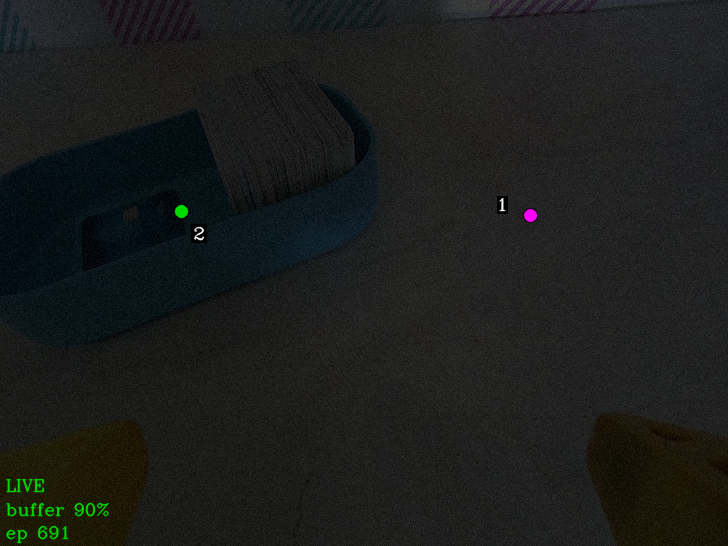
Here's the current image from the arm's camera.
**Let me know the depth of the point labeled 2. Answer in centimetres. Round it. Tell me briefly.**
Around 25 centimetres.

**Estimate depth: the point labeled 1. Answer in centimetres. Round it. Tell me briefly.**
About 23 centimetres.

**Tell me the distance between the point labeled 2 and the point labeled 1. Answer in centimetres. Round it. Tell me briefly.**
Approximately 19 centimetres.

